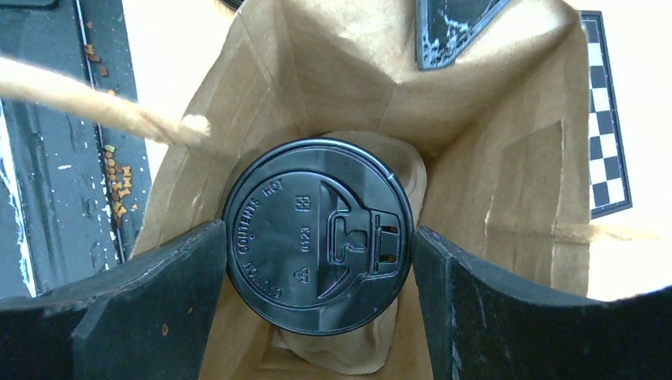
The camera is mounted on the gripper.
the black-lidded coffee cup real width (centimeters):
8
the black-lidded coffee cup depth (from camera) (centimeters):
14
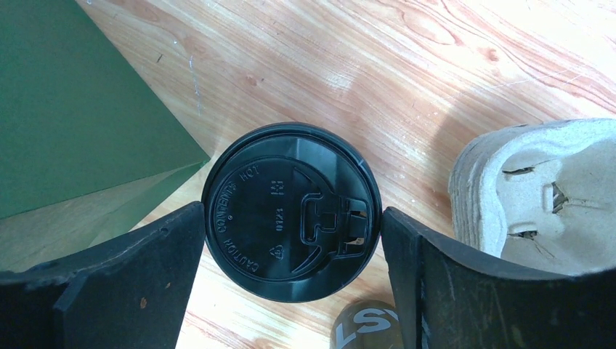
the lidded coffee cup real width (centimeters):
8
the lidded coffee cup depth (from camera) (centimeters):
14
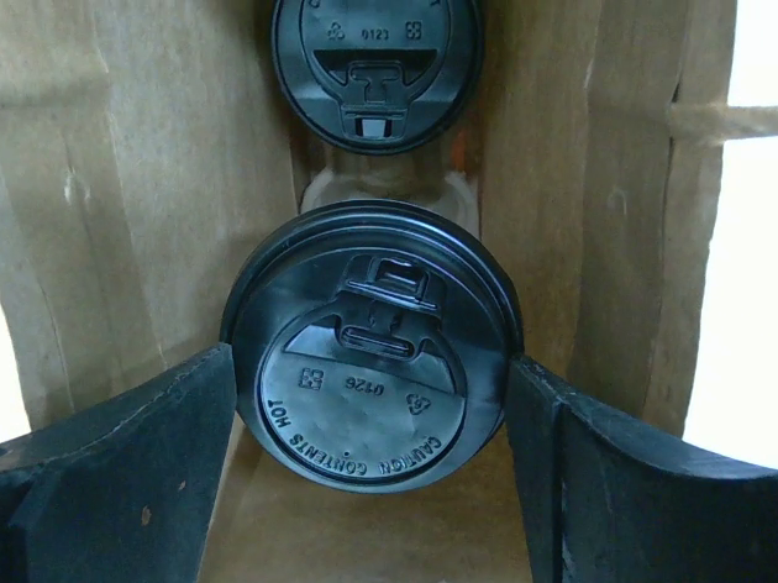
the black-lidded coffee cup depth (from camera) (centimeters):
14
